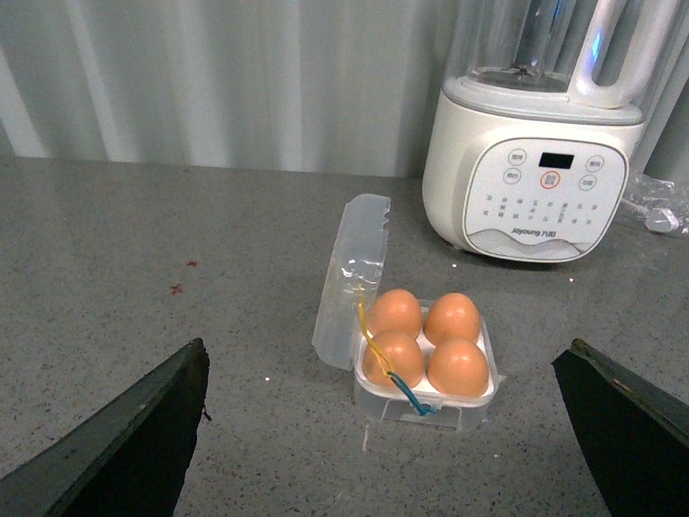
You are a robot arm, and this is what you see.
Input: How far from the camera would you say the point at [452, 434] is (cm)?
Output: about 29.4 cm
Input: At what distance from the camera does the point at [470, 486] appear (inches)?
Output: about 10.4 in
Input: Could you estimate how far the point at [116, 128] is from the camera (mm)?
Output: about 677 mm
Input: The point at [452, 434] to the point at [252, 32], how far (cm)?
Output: about 57.5 cm
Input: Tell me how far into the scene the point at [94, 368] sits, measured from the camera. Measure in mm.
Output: about 331 mm
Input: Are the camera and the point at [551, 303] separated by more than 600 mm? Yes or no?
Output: no
